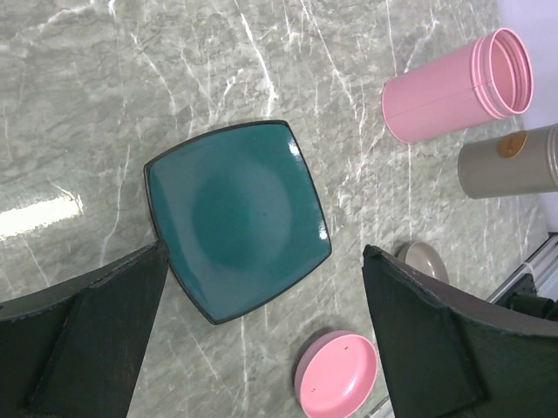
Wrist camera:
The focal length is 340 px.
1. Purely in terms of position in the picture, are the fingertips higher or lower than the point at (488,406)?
Higher
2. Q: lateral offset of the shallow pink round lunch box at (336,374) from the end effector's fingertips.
Right: 0.079 metres
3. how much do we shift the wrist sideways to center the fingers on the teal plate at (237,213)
Left: 0.038 metres
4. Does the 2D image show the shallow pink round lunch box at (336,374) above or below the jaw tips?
Below
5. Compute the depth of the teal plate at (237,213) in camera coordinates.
0.360 metres
